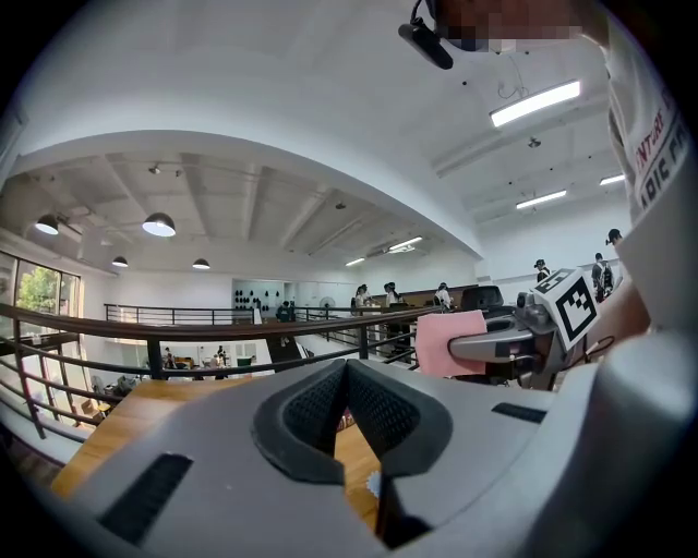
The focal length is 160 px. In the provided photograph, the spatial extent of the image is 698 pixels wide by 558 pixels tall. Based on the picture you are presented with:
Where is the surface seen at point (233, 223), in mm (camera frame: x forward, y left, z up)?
(4087, 3235, 1626)

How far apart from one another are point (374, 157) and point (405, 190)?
20.45 inches

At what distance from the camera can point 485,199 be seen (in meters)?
3.070

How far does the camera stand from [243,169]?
2434 millimetres

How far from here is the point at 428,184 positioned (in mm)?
2249

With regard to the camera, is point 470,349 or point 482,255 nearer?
point 470,349

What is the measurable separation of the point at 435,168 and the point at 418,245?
2768 mm

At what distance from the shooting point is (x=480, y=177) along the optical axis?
2457 mm

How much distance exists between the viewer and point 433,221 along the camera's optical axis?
202.4 centimetres

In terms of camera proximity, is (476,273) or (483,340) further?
(476,273)

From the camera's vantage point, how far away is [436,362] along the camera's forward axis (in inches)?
7.54

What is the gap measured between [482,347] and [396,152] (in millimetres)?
2567

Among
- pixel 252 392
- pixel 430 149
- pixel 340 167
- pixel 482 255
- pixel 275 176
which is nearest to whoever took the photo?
pixel 252 392

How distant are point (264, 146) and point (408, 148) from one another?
7.574 ft

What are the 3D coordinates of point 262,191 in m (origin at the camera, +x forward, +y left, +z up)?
(3.119, 1.829, 1.949)

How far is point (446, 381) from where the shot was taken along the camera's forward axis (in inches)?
2.62

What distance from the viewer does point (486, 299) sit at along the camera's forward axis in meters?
0.972

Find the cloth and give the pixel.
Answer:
[434, 336]
